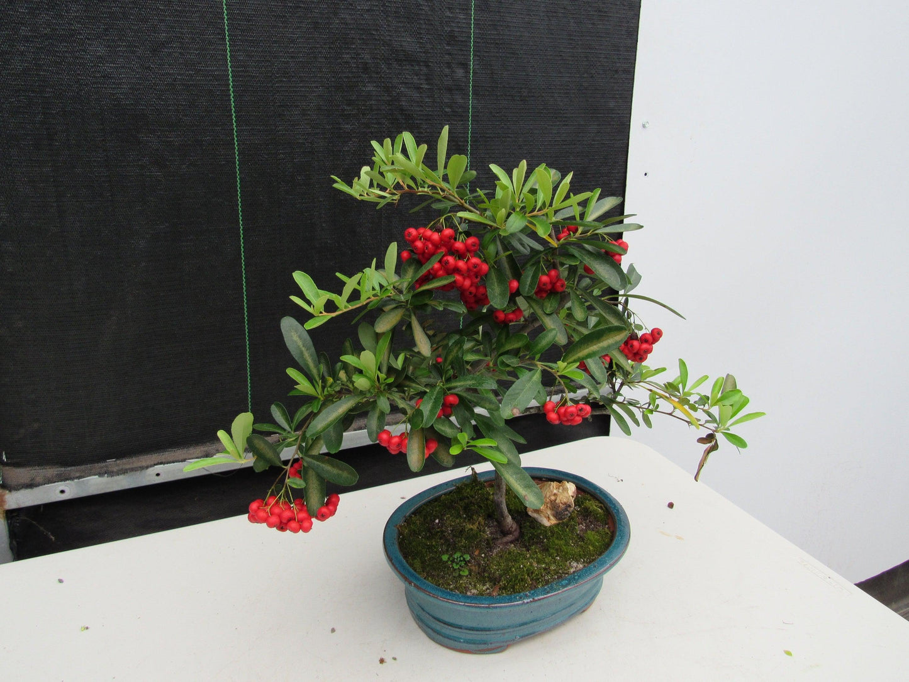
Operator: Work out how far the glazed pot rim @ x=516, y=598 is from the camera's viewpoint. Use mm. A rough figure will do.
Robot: The glazed pot rim @ x=516, y=598 sits about 513 millimeters away.
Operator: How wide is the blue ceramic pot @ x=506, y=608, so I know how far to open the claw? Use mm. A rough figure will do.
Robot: Roughly 165 millimeters.
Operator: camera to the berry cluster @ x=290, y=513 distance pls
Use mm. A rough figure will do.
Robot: The berry cluster @ x=290, y=513 sits about 477 millimeters away.
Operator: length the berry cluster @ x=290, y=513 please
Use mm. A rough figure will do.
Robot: I'd put the berry cluster @ x=290, y=513 at 60 millimeters.
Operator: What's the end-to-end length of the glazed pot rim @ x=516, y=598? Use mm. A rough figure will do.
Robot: Approximately 190 millimeters.
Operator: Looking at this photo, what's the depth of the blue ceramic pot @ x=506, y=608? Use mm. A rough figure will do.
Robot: About 509 millimeters.
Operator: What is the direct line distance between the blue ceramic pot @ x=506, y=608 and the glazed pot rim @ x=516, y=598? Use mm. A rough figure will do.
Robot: Approximately 10 millimeters.
